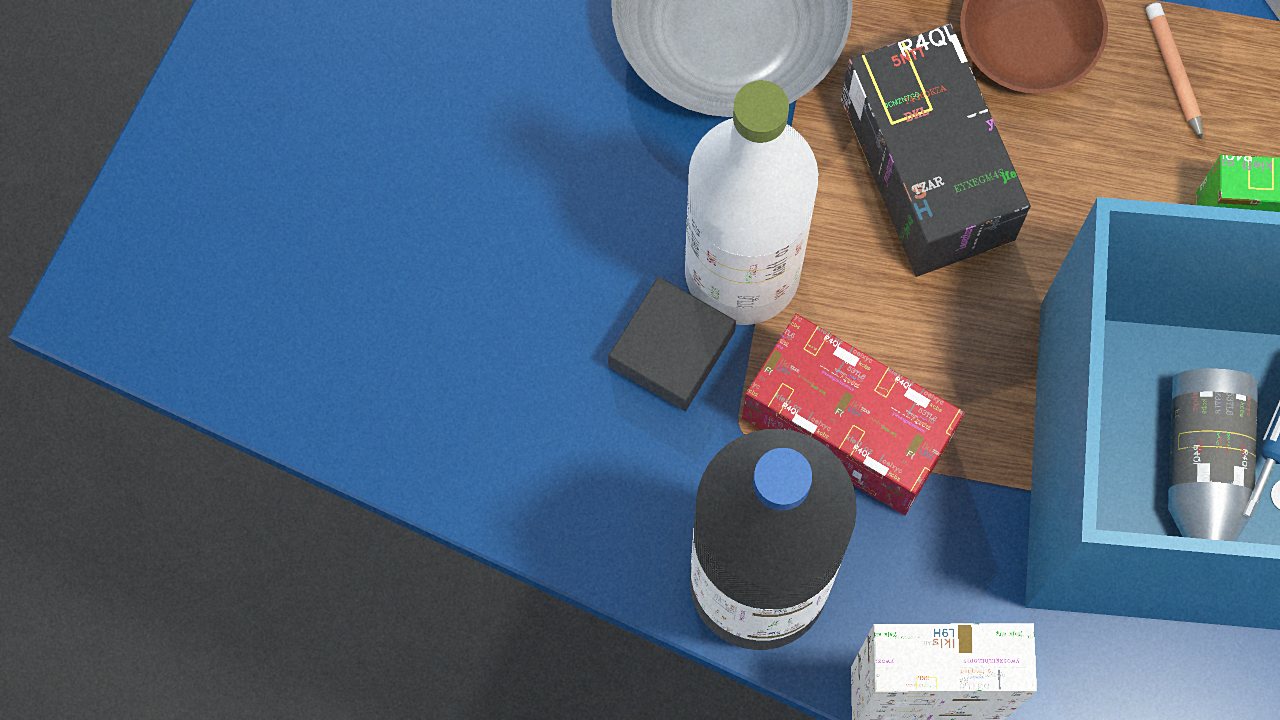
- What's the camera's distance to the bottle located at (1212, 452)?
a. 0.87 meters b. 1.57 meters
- b. 1.57 meters
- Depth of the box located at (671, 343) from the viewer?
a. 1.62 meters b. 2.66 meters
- a. 1.62 meters
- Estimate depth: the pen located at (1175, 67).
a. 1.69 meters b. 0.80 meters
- a. 1.69 meters
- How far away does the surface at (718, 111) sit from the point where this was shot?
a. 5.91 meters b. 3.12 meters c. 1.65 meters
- c. 1.65 meters
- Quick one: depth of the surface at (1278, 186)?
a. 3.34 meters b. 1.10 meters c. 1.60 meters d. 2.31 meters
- c. 1.60 meters
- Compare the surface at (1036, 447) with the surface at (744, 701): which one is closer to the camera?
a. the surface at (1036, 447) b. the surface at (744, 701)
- a. the surface at (1036, 447)
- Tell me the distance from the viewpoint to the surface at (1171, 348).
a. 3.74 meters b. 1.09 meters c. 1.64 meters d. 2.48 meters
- c. 1.64 meters
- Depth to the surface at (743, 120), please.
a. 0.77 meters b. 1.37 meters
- b. 1.37 meters
